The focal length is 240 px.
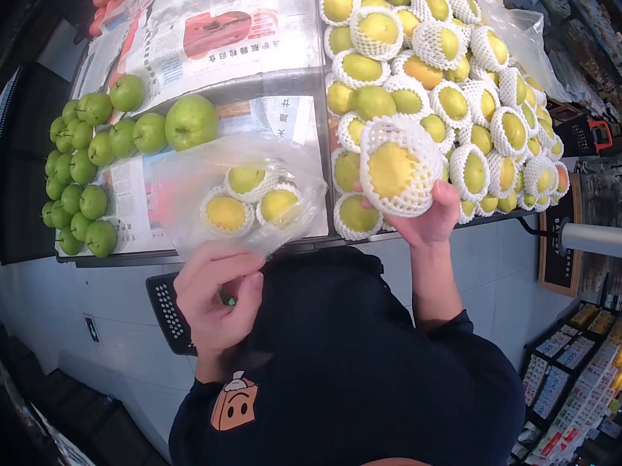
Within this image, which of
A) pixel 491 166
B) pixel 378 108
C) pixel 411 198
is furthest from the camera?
pixel 491 166

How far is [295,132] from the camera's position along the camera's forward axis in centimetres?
39.7

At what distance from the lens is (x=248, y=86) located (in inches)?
14.15

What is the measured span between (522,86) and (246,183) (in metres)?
0.55

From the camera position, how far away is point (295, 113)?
15.06 inches

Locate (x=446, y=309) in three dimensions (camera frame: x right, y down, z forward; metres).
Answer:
(0.202, 0.120, 0.311)

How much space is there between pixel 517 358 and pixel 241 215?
2.67 metres

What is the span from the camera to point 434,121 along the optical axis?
35.0 cm

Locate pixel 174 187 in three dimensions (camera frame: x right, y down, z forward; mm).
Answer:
(-164, -51, 252)

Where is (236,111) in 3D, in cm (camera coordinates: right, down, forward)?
(-14.3, -22.5, 39.5)

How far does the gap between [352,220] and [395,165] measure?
199 mm

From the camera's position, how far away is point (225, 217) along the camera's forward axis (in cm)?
37.1

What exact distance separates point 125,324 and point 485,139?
1.92m

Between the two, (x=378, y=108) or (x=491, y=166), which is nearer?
(x=378, y=108)

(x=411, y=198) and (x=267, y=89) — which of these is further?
(x=267, y=89)

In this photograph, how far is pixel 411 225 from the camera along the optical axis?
10.73 inches

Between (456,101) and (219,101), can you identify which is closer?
(456,101)

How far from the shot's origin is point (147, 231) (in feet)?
1.36

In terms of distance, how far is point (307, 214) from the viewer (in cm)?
32.0

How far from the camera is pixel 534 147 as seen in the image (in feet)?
1.10

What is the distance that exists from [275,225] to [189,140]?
0.645ft

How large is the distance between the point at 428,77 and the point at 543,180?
34.8cm

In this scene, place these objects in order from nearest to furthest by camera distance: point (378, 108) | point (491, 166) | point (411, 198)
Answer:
point (411, 198), point (378, 108), point (491, 166)
